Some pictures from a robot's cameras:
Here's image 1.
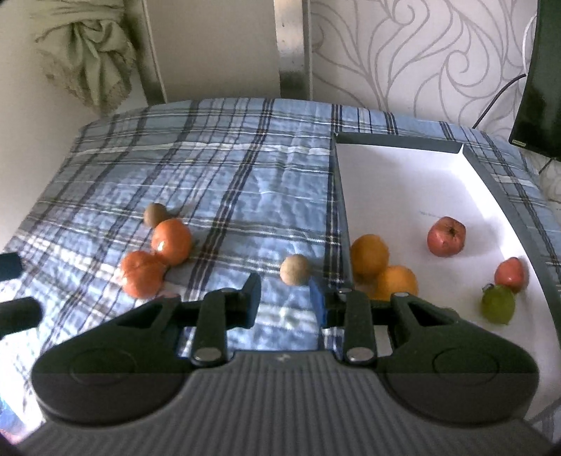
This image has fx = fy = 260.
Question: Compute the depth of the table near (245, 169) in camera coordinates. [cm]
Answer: 30.7cm.

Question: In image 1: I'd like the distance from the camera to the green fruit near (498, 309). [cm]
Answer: 13.3cm.

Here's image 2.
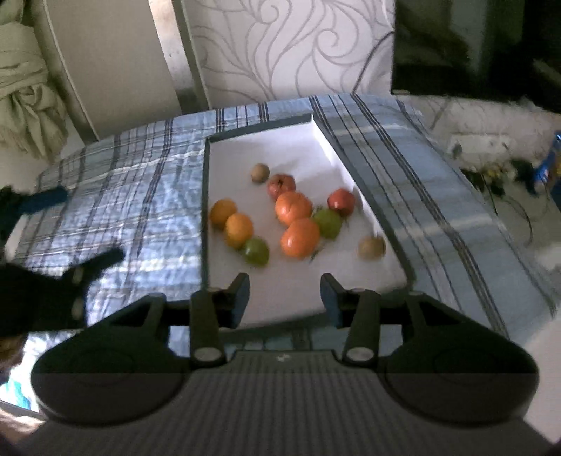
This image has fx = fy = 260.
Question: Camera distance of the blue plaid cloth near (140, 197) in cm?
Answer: 36.8cm.

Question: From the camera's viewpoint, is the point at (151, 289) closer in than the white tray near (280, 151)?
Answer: Yes.

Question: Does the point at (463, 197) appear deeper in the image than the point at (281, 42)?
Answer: No.

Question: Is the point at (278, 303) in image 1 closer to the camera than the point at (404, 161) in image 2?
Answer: Yes.

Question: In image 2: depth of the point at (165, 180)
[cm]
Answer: 38.7cm.

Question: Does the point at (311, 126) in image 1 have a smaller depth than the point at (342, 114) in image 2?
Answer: Yes.

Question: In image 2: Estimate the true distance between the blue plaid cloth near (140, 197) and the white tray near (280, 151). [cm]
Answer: 23.3cm.

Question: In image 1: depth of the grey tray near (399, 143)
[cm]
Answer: 27.8cm.

